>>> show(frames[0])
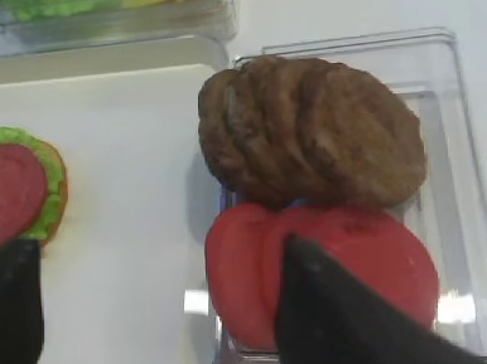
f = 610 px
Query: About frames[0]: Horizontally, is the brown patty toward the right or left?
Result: Right.
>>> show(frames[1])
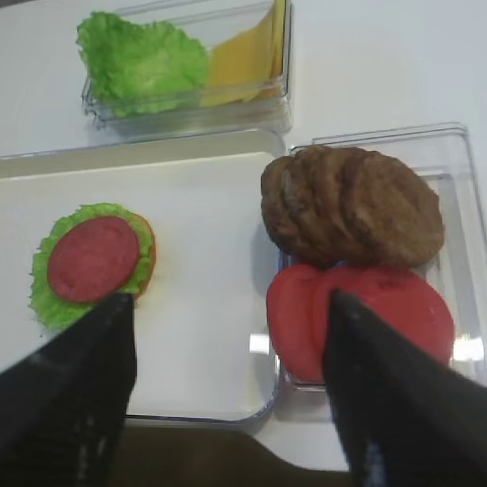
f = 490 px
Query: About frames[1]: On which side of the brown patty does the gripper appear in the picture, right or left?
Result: Left.
